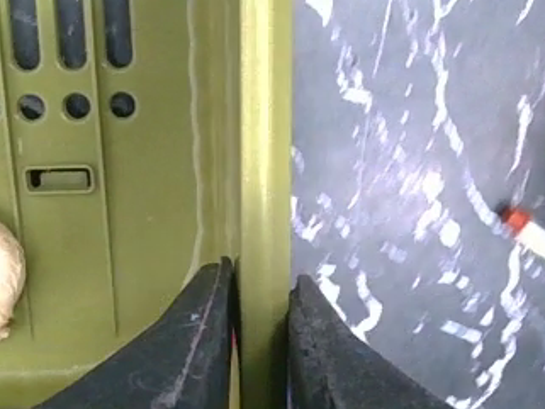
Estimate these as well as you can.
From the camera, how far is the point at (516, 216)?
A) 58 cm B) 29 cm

B) 29 cm

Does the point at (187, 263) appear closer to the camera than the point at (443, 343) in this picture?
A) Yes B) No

A) Yes

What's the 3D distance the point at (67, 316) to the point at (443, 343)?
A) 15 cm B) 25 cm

A) 15 cm

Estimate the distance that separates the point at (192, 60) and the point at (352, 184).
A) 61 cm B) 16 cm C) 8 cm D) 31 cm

C) 8 cm

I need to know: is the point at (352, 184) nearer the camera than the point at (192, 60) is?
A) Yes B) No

B) No

